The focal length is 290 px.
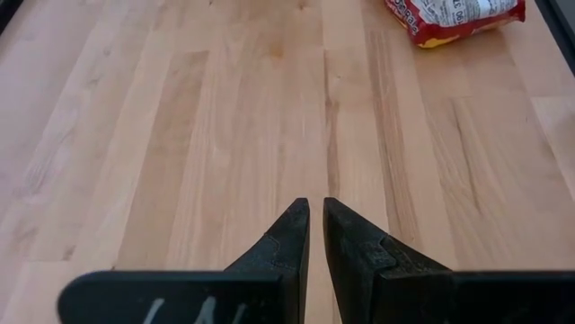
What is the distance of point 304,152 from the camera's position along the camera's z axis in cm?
27.3

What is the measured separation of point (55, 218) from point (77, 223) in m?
0.027

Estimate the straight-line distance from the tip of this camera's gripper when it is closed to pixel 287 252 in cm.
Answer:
4.5

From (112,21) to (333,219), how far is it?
1.560 feet

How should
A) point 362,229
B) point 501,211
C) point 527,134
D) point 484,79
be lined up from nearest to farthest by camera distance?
1. point 362,229
2. point 501,211
3. point 527,134
4. point 484,79

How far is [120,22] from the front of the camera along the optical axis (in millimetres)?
408

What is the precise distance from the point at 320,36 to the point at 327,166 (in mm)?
168

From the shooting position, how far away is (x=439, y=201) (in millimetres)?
236

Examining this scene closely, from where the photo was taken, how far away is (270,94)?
310mm

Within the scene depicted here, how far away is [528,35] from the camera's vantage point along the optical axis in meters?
0.297

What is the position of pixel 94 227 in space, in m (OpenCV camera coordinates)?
(-0.182, 0.058, 0.269)

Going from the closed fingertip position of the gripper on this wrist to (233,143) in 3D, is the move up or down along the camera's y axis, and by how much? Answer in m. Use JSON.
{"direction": "up", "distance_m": 0.040}

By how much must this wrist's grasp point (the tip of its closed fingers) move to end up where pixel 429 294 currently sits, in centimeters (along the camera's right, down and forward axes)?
(0.9, -0.1, -7.0)

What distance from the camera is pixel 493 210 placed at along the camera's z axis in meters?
0.227

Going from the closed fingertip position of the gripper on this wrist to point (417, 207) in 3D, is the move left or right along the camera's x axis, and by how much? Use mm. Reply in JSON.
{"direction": "right", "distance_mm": 94}

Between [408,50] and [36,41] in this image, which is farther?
[36,41]

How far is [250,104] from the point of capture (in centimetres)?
30.8

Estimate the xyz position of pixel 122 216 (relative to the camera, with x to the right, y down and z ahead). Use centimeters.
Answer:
(-15.7, 4.8, 27.1)

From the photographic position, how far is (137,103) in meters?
0.332

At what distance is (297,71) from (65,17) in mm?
384

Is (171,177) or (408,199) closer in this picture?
(408,199)

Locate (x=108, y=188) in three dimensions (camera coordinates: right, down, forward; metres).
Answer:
(-0.180, 0.023, 0.287)

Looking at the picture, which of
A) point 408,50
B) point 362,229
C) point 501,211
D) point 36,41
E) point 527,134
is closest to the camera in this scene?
point 362,229

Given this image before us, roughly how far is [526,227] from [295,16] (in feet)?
1.052

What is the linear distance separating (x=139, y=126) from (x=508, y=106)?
369 millimetres

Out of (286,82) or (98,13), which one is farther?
(98,13)

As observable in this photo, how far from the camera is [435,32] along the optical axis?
0.923 ft
